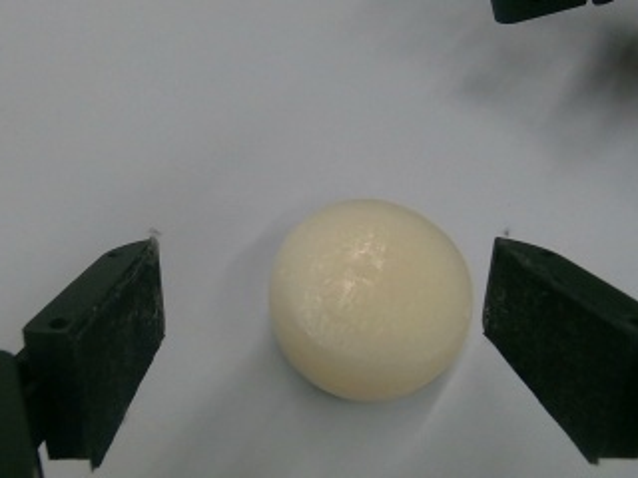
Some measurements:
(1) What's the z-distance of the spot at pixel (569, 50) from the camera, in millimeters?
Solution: 265 millimeters.
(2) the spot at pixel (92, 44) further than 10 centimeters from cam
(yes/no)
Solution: Yes.
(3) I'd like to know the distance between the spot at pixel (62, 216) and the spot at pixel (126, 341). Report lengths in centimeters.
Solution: 12.8 centimeters.
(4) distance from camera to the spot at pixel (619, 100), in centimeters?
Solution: 24.3 centimeters.
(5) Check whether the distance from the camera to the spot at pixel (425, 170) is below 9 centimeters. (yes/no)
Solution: No.
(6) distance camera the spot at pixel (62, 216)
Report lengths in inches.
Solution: 6.9 inches.
